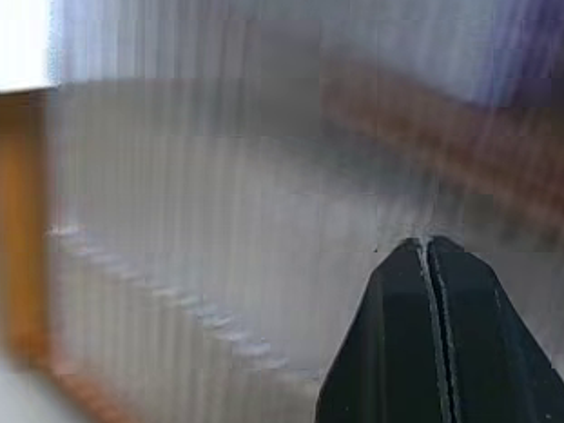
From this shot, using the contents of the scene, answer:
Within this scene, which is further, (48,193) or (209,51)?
(48,193)

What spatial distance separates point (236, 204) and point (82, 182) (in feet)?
0.231

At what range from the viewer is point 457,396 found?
2.81 inches

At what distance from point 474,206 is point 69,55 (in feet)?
0.439

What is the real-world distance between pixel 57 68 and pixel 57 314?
0.293ft

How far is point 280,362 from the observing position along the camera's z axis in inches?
7.34

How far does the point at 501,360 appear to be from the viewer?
0.075 m

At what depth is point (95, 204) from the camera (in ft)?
0.722

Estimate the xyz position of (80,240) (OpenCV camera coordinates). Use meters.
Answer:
(-0.063, 0.009, 0.233)

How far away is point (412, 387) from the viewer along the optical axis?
2.88 inches

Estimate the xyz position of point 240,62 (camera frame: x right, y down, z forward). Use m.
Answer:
(-0.009, -0.034, 0.167)

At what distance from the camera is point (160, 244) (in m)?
0.205

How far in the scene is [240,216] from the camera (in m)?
0.182

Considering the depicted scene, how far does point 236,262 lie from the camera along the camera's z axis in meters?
0.188

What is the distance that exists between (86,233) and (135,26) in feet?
0.234

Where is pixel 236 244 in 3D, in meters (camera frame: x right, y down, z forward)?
(-0.011, 0.008, 0.186)

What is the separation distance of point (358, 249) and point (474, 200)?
3.4cm

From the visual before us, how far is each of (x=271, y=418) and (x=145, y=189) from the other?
0.073 meters

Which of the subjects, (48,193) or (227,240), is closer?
(227,240)

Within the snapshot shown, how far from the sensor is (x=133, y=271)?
0.707 ft
